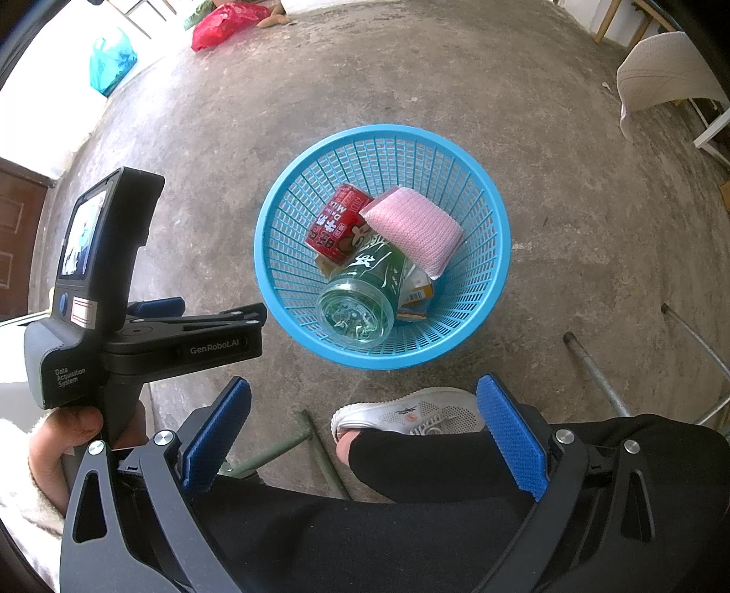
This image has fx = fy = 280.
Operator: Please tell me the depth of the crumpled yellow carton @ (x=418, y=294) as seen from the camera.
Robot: 33.8 cm
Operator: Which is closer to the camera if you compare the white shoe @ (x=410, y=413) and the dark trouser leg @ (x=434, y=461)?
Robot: The dark trouser leg
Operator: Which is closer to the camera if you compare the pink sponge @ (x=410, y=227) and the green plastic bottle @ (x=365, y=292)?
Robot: The green plastic bottle
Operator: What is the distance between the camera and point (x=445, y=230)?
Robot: 30.2 cm
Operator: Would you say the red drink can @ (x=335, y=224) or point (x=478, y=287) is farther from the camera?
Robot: The red drink can @ (x=335, y=224)
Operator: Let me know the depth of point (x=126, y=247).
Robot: 9.1 cm
